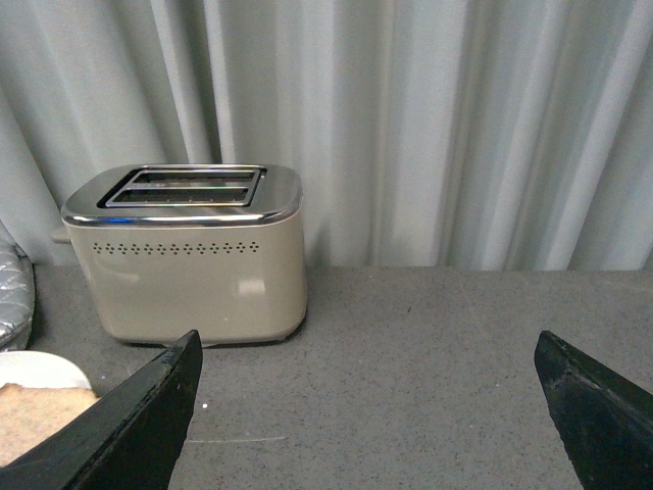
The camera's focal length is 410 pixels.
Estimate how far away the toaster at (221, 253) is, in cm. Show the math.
Actual size ≈ 23.6 cm
Edges: (79, 258), (303, 251)
Size in pixels = √((303 − 79)² + (258 − 251)²) = 224 px
Depth = focal length × actual size ÷ size in pixels = 410 × 23.6 ÷ 224 = 43.2 cm
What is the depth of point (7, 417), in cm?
34.7
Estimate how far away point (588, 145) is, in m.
0.55
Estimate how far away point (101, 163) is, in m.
0.57
